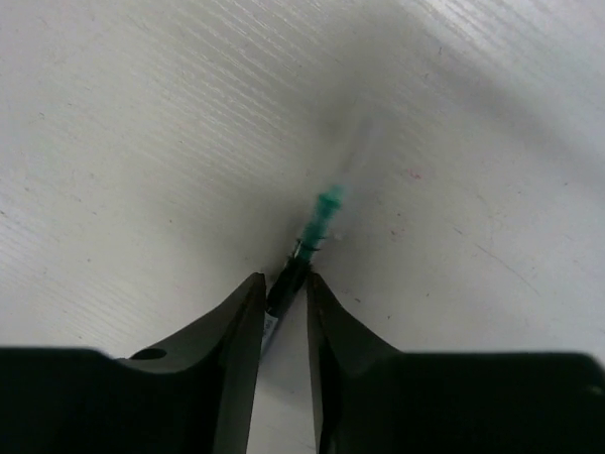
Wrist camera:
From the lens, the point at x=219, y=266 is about 0.153 meters away.
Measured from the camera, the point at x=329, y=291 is 0.124 meters away.
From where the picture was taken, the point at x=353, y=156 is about 0.125 meters away.
